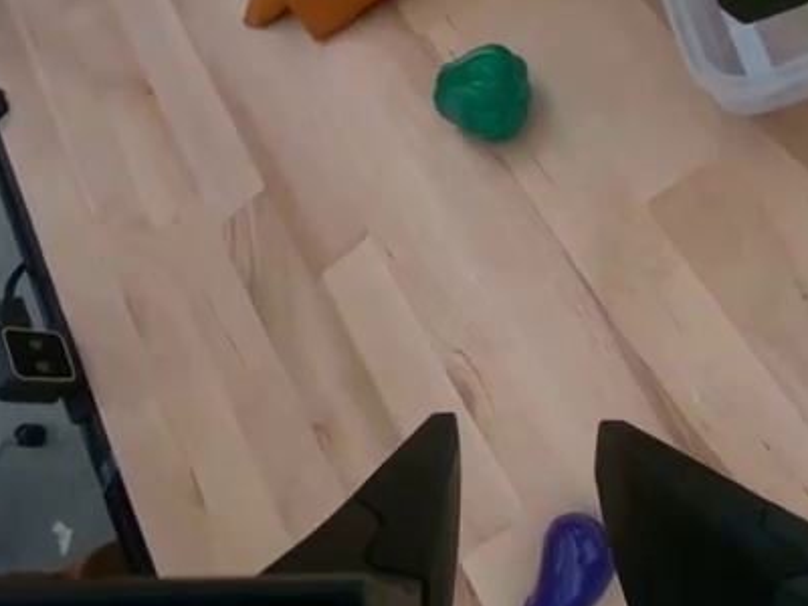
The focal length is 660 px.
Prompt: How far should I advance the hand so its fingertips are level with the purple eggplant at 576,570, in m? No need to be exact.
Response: 0.15 m

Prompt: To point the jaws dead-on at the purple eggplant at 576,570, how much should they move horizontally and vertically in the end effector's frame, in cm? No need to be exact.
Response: Right: 4 cm, down: 15 cm

